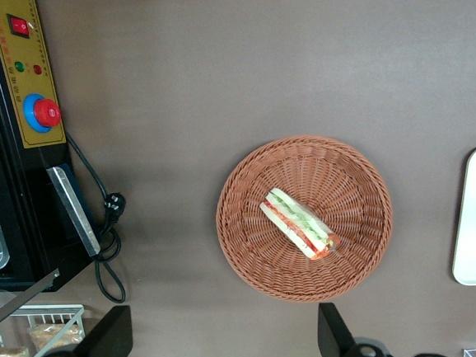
### Before I pick it up, is the reddish-brown wicker basket wider than 30 in? Yes or no?
no

### Estimate the distance between the camera and the reddish-brown wicker basket. Use inches. Digits only.
21.7

